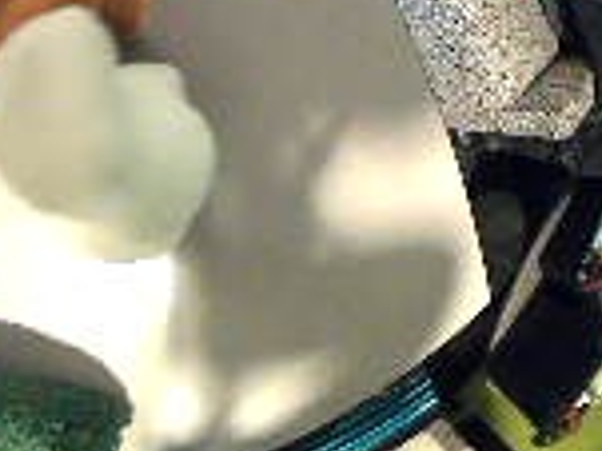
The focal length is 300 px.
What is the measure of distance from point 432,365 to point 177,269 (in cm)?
174.4

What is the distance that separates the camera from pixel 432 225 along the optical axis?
213 mm

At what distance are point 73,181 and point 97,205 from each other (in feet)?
0.033

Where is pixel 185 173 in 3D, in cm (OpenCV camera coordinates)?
(-3.7, -1.5, 9.0)

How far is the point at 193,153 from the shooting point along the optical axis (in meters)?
0.092

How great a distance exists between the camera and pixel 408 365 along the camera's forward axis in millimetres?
258

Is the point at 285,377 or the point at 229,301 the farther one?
the point at 285,377

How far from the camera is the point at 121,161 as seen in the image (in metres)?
0.066

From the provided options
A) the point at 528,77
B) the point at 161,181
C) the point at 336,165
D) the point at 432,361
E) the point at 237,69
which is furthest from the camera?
the point at 432,361

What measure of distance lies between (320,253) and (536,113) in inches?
25.83

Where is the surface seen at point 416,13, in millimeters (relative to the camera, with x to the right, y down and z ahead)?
(304, -527, 612)

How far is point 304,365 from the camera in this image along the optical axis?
220 mm

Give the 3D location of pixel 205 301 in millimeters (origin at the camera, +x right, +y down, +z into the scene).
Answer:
(-58, 48, 181)

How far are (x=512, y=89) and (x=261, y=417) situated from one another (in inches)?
31.11

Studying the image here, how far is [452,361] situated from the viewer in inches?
62.21

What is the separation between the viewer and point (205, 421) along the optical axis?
216 millimetres

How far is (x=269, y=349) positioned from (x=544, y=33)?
967 millimetres

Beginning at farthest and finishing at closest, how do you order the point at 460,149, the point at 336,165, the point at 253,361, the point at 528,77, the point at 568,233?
1. the point at 460,149
2. the point at 568,233
3. the point at 528,77
4. the point at 253,361
5. the point at 336,165

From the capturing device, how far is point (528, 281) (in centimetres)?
77.0

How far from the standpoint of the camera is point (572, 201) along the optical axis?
28.56 inches

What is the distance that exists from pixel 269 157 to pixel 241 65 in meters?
0.053

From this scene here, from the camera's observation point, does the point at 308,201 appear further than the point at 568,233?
No

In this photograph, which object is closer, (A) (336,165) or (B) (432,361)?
(A) (336,165)
